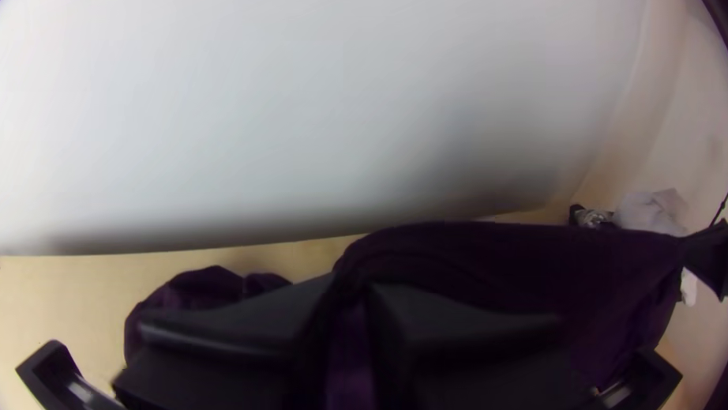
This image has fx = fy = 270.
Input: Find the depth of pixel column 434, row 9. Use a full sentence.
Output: In camera coordinates, pixel column 434, row 9 has a depth of 244 mm.
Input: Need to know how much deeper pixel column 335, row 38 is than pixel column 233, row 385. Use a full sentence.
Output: From the camera, pixel column 335, row 38 is more distant than pixel column 233, row 385 by 210 mm.
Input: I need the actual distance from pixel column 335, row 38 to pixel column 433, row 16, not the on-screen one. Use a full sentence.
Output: Taking depth into account, pixel column 335, row 38 and pixel column 433, row 16 are 117 mm apart.
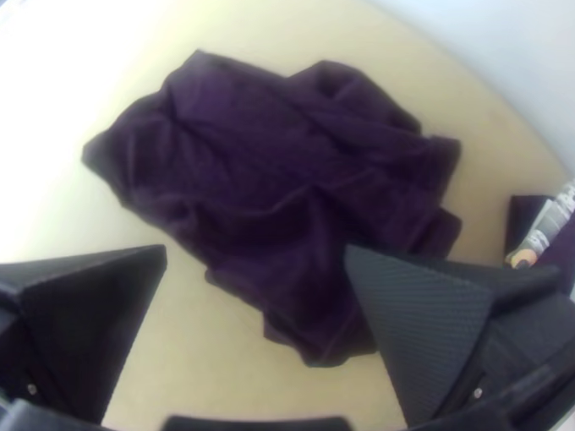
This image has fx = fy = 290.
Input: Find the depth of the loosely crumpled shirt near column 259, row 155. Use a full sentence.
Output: In camera coordinates, the loosely crumpled shirt near column 259, row 155 has a depth of 191 mm.
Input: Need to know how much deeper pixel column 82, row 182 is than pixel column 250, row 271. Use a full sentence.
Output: From the camera, pixel column 82, row 182 is more distant than pixel column 250, row 271 by 84 mm.
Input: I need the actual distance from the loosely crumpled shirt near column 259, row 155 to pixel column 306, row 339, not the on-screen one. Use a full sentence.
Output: Taking depth into account, the loosely crumpled shirt near column 259, row 155 and pixel column 306, row 339 are 120 mm apart.
